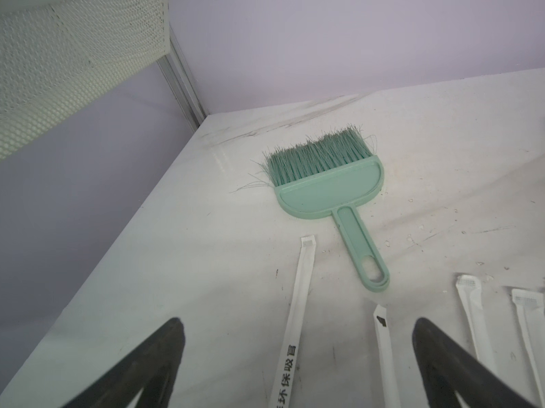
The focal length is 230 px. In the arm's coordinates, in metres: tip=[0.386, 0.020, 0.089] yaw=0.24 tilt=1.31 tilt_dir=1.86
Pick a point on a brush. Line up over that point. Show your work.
Brush: at (328, 184)
Going straight down, the gripper lands at: (322, 376)
Offset right in the picture ≈ 0.019 m
Offset up in the picture ≈ 0.157 m
Picture right, in the arm's axes = (cos(yaw), sin(yaw)) = (cos(0.24), sin(0.24)) = (0.971, 0.238)
Picture up, in the arm's axes = (-sin(yaw), cos(yaw)) = (-0.238, 0.971)
Move = offset right · picture right + offset up · picture up = 0.019 · (0.971, 0.238) + 0.157 · (-0.238, 0.971) = (-0.019, 0.157) m
Goal = tip + move = (0.386, 0.020) + (-0.019, 0.157) = (0.367, 0.177) m
Distance to move = √((-0.019)² + 0.157²) = 0.158 m
Lined up already (within 0.02 m)? 0.158 ≥ 0.02, so no
